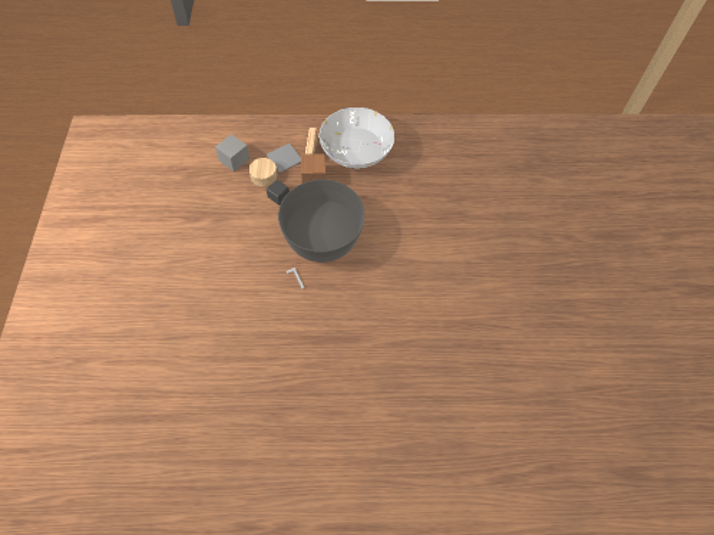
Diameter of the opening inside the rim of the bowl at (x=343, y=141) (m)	0.13
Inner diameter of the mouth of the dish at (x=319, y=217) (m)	0.13
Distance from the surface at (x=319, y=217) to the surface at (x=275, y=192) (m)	0.08
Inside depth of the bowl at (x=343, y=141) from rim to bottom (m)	0.03
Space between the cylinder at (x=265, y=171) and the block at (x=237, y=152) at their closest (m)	0.02
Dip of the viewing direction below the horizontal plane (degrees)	61
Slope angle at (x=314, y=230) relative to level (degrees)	0
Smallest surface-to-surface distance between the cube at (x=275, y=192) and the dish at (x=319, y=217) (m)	0.02
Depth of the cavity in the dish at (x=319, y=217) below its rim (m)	0.05
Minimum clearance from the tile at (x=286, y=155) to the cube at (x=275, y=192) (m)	0.03
